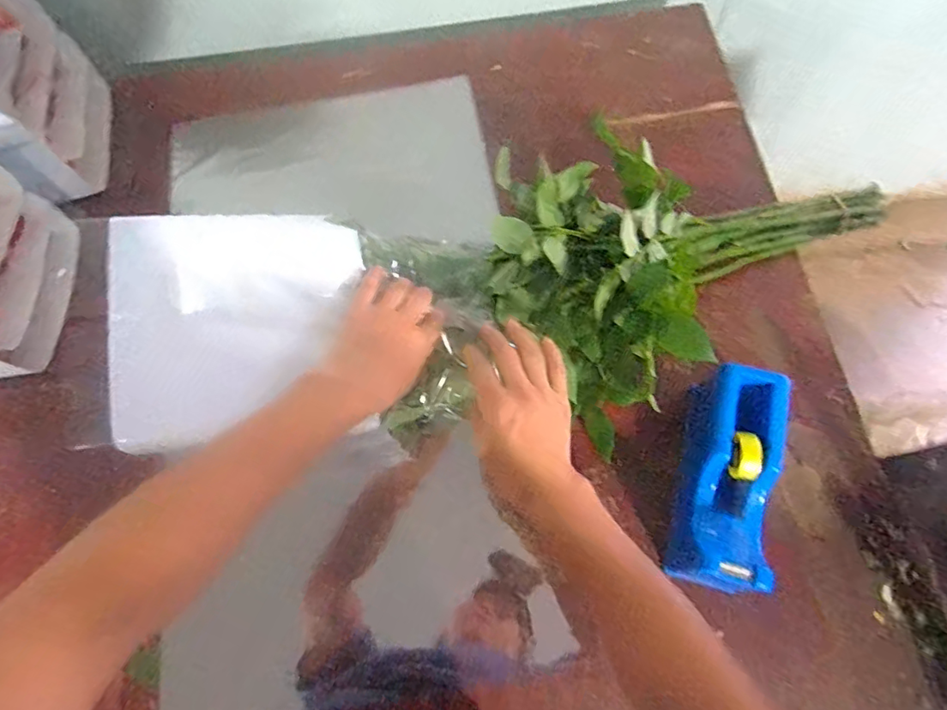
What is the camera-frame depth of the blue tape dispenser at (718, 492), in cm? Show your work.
Edge pixels: (736, 364), (717, 590)
Physical size across the view ~ 21.2 cm
Size in the image = sqrt((736 - 717)**2 + (590 - 364)**2) = 227 px
Focal length ~ 540 px
Distance from the camera = focal length * physical size / size in the image = 540 * 21.2 / 227 = 50.4 cm
